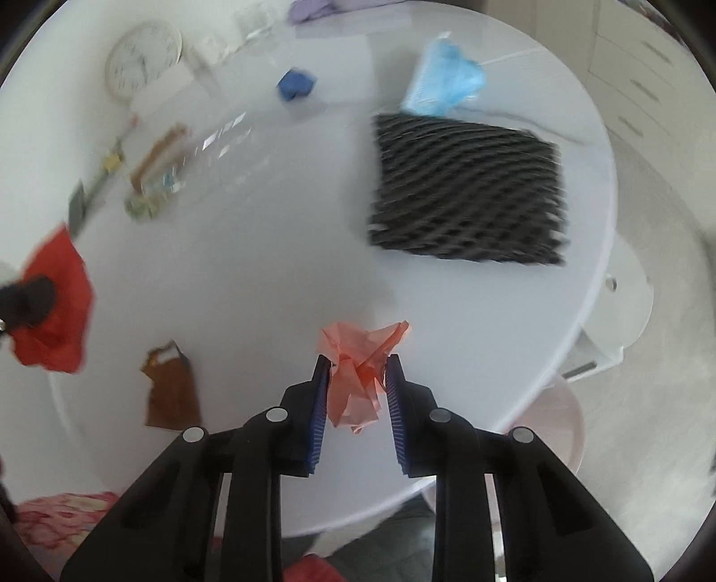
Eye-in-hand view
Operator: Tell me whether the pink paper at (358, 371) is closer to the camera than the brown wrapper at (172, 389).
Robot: yes
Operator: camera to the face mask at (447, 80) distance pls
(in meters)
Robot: 0.154m
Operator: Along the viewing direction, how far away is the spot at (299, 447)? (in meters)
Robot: 0.065m
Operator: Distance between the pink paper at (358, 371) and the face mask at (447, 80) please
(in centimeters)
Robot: 21.0cm
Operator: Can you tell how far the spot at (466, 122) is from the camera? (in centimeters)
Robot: 15.4cm
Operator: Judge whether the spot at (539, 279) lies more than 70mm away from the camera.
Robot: yes
